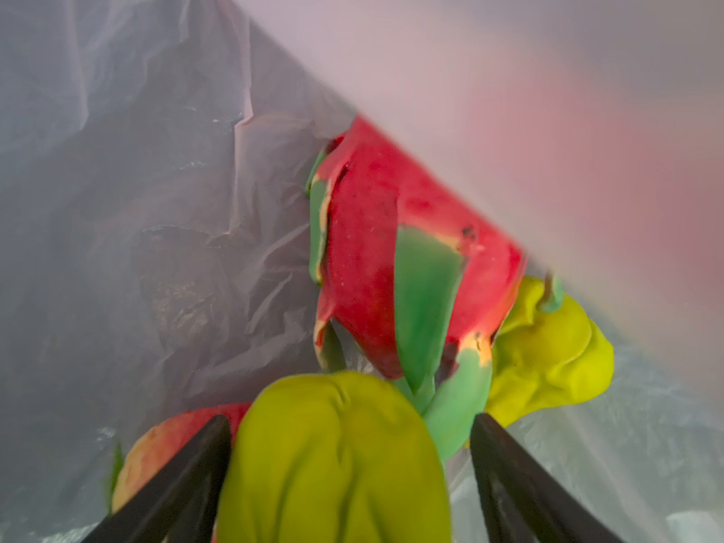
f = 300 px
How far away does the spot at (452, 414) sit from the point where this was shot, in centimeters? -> 11.0 centimeters
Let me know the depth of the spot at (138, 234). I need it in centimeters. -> 14.4 centimeters
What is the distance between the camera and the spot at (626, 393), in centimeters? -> 16.1 centimeters
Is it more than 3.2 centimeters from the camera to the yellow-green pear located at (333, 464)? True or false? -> true
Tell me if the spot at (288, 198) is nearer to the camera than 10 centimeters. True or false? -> false
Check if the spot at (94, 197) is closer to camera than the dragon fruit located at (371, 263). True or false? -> false
